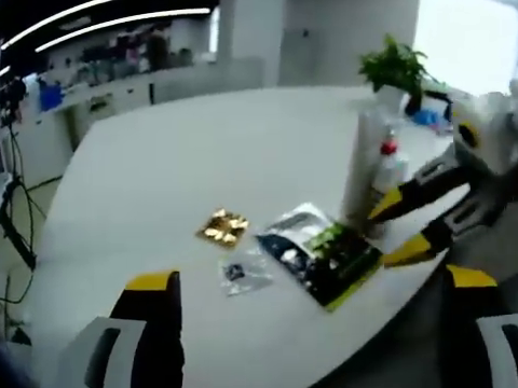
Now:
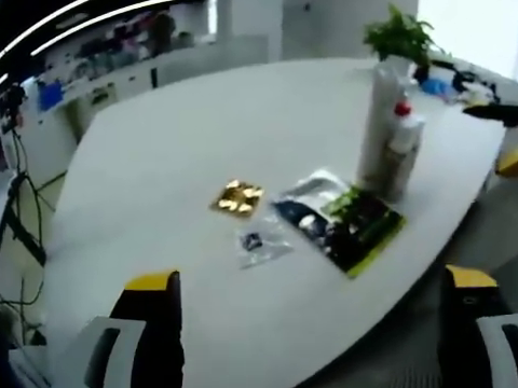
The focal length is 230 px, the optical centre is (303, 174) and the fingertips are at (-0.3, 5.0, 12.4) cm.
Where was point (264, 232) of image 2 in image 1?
[247, 263]
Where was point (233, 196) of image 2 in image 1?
[219, 226]
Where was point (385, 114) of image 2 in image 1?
[370, 155]
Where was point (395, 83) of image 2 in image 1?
[381, 124]
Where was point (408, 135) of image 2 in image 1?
[390, 175]
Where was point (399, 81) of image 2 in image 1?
[386, 121]
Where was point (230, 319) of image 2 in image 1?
[211, 344]
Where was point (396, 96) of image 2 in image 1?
[382, 136]
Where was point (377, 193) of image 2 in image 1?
[359, 231]
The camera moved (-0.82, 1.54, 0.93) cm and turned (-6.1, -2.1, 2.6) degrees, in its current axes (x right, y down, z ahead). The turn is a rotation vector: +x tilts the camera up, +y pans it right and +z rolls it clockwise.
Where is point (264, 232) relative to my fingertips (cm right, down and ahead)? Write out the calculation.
In image 1: (247, 263)
Lens distortion: small
Without the rotation = (247, 263) rotated by (6.1, 2.1, -2.6) degrees = (261, 237)
Parallax in y = 237 - 232 = 5 px, too small to triangulate
Estimated depth ≈ 27.2 cm
Right of the camera ≈ -4.7 cm
Down from the camera ≈ 7.0 cm
From the fingertips = (right, down, depth) - fingertips = (-4.7, 7.0, 27.2) - (-0.3, 5.0, 12.4) = (-4.4, 2.0, 14.8) cm
Would the fingertips close on that exact spot? no
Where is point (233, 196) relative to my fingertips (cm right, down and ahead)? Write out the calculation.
In image 1: (219, 226)
Lens distortion: small
Without the rotation = (219, 226) rotated by (6.1, 2.1, -2.6) degrees = (232, 204)
Parallax in y = 204 - 196 = 8 px, too small to triangulate
Estimated depth ≈ 31.9 cm
Right of the camera ≈ -10.0 cm
Down from the camera ≈ 3.2 cm
From the fingertips = (right, down, depth) - fingertips = (-10.0, 3.2, 31.9) - (-0.3, 5.0, 12.4) = (-9.7, -1.8, 19.5) cm
Would the fingertips close on that exact spot? no
